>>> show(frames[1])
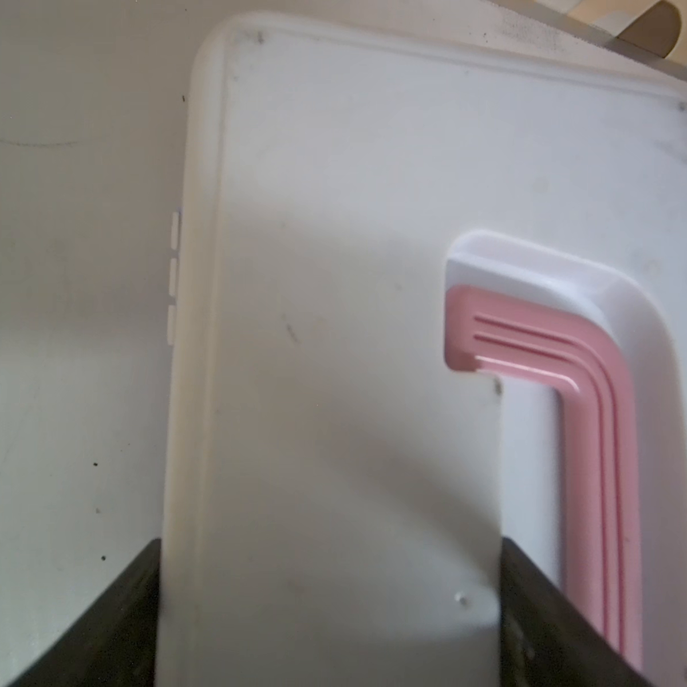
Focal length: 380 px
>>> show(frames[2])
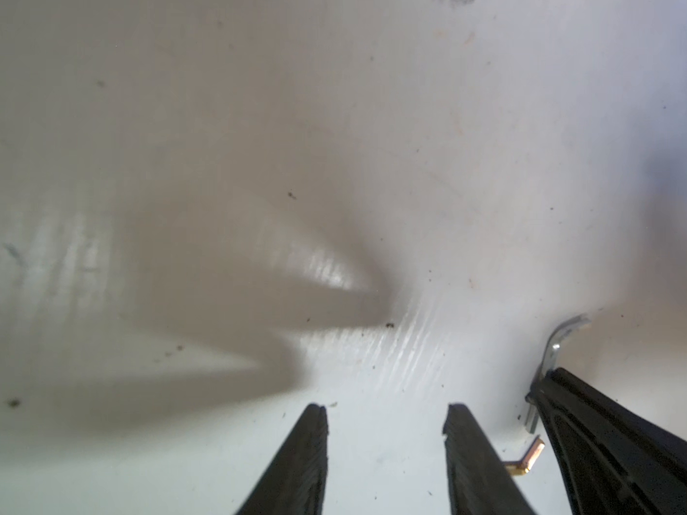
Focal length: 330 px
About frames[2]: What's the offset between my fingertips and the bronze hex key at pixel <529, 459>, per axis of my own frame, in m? In the tool frame, the bronze hex key at pixel <529, 459> is offset from the fingertips by 0.087 m to the right, 0.113 m down and 0.058 m forward.
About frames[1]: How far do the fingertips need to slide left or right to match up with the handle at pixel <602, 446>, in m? The lateral shift required before the jaws line up with the handle at pixel <602, 446> is 0.074 m to the right.
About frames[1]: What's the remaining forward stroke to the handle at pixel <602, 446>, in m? The axial distance from the jaws to the handle at pixel <602, 446> is 0.018 m.
